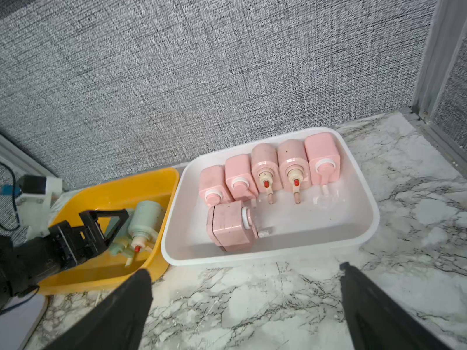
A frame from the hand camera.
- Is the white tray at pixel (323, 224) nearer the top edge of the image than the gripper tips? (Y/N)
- Y.
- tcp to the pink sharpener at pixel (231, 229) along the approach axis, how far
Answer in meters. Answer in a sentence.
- The pink sharpener at pixel (231, 229) lies ahead of the gripper tips, along the gripper axis, by 0.182 meters.
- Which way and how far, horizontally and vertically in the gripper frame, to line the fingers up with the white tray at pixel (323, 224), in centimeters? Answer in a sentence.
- The sideways and vertical offset from the gripper's axis to the white tray at pixel (323, 224) is 14.0 centimeters to the right and 15.2 centimeters down.
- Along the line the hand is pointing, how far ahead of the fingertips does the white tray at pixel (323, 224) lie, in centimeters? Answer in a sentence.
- The forward distance from the fingertips along the approach axis to the white tray at pixel (323, 224) is 21.5 centimeters.
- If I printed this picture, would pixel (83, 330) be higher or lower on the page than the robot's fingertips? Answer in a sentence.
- In the picture, pixel (83, 330) appears lower than the robot's fingertips.
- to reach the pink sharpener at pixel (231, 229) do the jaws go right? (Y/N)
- N
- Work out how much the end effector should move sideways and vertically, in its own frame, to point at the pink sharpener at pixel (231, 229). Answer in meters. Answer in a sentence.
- To line the gripper up with the pink sharpener at pixel (231, 229) in its own frame, it should move 0.024 meters to the left and 0.135 meters down.
